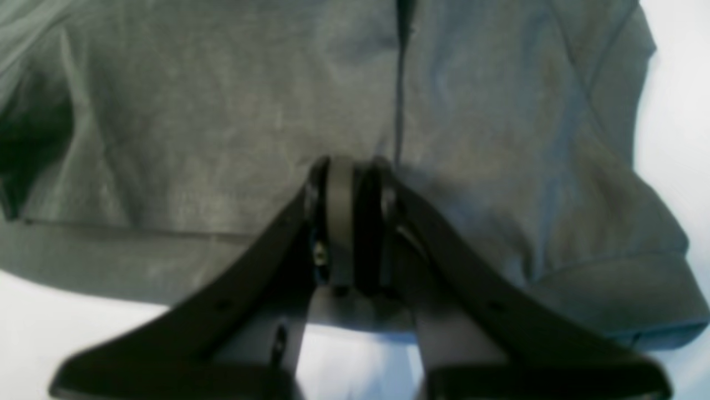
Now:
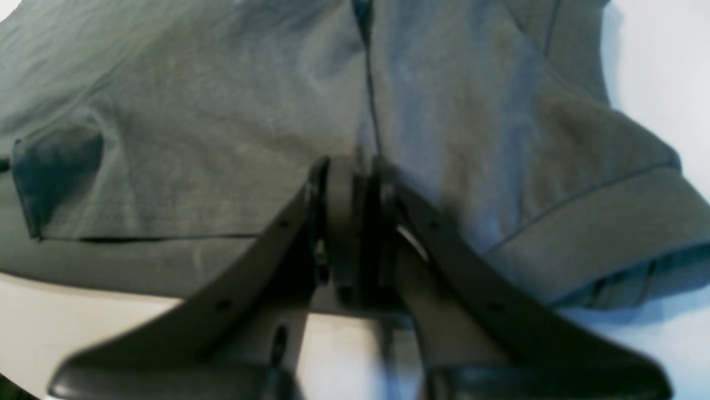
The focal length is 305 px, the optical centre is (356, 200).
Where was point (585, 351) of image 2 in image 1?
on the gripper
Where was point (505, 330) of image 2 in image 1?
on the gripper
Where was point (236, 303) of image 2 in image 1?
on the gripper
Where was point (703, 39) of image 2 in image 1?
out of view
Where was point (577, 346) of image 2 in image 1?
on the gripper
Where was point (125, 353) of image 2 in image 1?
on the gripper
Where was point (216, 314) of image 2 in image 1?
on the gripper
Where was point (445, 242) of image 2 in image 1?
on the gripper
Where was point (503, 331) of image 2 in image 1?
on the gripper
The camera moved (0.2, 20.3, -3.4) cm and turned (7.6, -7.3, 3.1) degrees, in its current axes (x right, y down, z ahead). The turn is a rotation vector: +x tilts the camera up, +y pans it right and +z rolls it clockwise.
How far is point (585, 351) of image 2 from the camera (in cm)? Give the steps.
Same point in image 1: it moves with the camera, so can't triangulate
Depth by eye ~ 4.8 cm
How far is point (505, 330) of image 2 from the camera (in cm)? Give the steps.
Same point in image 1: it moves with the camera, so can't triangulate
Depth by eye ~ 5.1 cm
